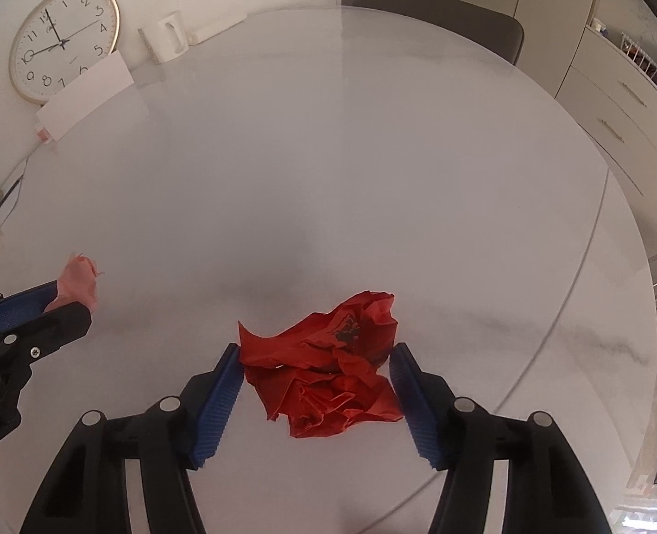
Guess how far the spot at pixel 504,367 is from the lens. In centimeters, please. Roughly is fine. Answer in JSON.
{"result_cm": 16}

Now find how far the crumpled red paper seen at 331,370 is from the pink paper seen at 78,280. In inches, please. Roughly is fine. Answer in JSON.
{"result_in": 5}

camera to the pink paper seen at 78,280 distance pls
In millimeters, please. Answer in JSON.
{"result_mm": 97}

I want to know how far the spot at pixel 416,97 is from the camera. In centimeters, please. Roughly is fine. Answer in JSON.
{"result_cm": 28}

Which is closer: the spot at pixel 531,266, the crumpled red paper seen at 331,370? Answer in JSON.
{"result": "crumpled red paper seen at 331,370"}

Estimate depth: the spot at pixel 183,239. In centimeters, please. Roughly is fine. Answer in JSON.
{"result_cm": 20}

